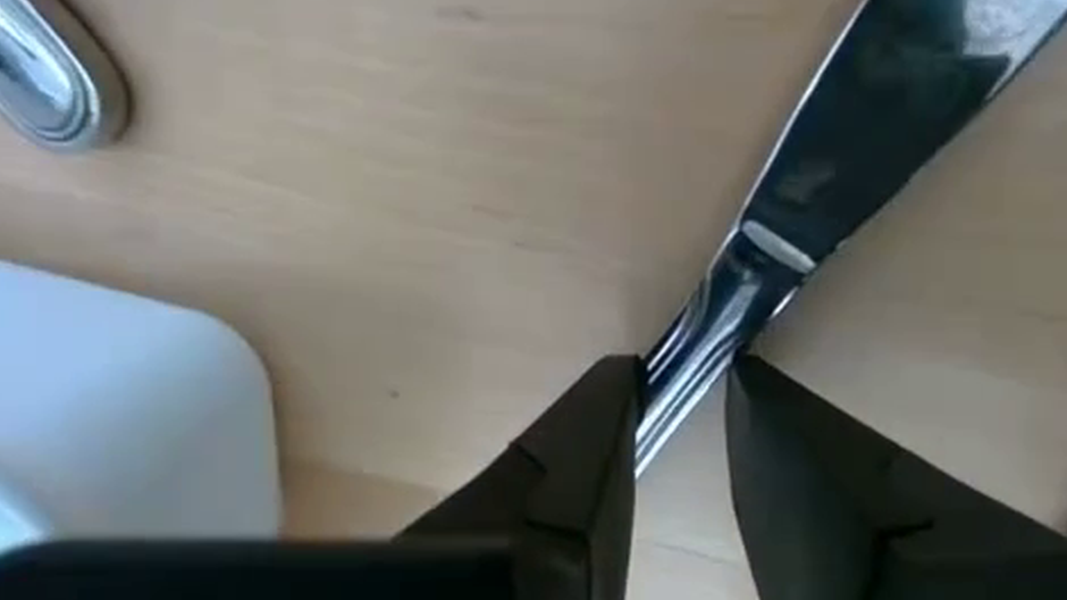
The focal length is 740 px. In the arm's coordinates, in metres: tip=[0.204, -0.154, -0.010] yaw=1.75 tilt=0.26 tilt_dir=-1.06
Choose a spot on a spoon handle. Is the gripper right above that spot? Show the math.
Spoon handle: pixel (5, 39)
Where the gripper would land: (686, 388)
Offset right in the picture ≈ -0.095 m
Offset up in the picture ≈ 0.049 m
Picture right, in the arm's axes = (cos(yaw), sin(yaw)) = (cos(1.75), sin(1.75)) = (-0.178, 0.984)
Picture up, in the arm's axes = (-sin(yaw), cos(yaw)) = (-0.984, -0.178)
Move = offset right · picture right + offset up · picture up = -0.095 · (-0.178, 0.984) + 0.049 · (-0.984, -0.178) = (-0.031, -0.102) m
New position = tip + move = (0.204, -0.154) + (-0.031, -0.102) = (0.173, -0.256) m
Length of the move = √((-0.031)² + (-0.102)²) = 0.107 m
Lined up (within 0.02 m)? 0.107 ≥ 0.02, so no
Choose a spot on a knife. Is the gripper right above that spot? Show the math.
Knife: pixel (959, 12)
Where the gripper would land: (686, 388)
Offset right in the picture ≈ 0.028 m
Offset up in the picture ≈ 0.055 m
Picture right, in the arm's axes = (cos(yaw), sin(yaw)) = (cos(1.75), sin(1.75)) = (-0.178, 0.984)
Picture up, in the arm's axes = (-sin(yaw), cos(yaw)) = (-0.984, -0.178)
Move = offset right · picture right + offset up · picture up = 0.028 · (-0.178, 0.984) + 0.055 · (-0.984, -0.178) = (-0.059, 0.018) m
New position = tip + move = (0.204, -0.154) + (-0.059, 0.018) = (0.145, -0.136) m
Length of the move = √((-0.059)² + 0.018²) = 0.062 m
Lined up (within 0.02 m)? 0.062 ≥ 0.02, so no
